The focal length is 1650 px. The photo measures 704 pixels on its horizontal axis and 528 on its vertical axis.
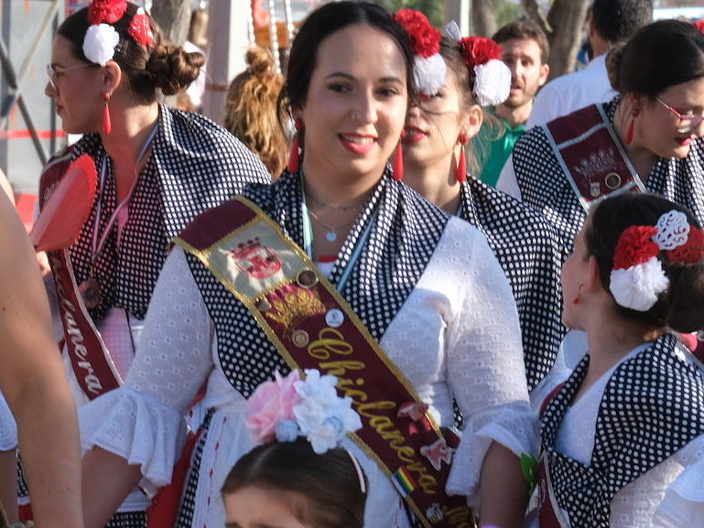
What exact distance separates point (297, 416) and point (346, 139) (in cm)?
62

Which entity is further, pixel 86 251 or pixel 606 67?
pixel 606 67

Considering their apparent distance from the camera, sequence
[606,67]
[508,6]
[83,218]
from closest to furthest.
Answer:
[83,218] < [606,67] < [508,6]

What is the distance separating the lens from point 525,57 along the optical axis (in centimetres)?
745

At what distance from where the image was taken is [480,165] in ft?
19.4

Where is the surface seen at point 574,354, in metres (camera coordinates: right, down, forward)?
(0.61, 0.25, 4.54)

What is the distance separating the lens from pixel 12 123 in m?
13.1

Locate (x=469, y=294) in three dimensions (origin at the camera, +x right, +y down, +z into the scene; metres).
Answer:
(0.22, 0.06, 3.09)

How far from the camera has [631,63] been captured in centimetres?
461

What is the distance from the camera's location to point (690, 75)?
4511 mm

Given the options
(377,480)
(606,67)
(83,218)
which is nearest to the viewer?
(377,480)

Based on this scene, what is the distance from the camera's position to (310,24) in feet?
10.7

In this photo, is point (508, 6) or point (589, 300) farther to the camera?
point (508, 6)

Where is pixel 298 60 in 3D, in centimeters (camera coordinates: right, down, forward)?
(-10, -40, 325)

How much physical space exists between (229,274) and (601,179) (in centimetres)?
182

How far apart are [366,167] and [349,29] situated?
11.4 inches

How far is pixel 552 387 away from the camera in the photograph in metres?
3.53

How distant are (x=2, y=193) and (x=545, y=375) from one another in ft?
4.75

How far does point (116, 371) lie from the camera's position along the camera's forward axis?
453cm

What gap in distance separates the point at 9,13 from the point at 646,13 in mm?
7165

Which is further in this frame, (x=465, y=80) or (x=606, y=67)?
(x=606, y=67)

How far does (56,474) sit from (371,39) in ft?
3.63

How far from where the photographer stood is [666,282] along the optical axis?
3.35 metres
